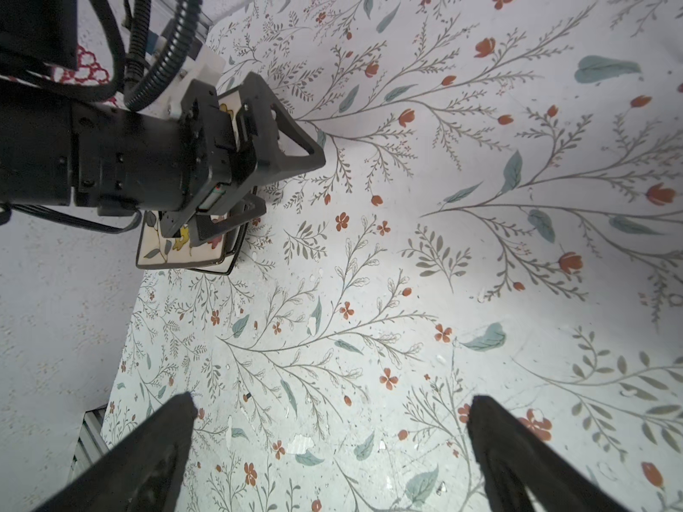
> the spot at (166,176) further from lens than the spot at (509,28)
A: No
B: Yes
A
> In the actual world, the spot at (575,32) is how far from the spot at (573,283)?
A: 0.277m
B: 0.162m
B
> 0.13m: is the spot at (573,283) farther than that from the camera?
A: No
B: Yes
B
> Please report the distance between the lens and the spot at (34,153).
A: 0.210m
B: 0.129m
B
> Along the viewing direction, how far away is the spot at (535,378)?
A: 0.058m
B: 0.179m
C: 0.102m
B
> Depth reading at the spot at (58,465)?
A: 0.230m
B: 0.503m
B
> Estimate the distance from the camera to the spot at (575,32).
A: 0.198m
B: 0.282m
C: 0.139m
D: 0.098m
A
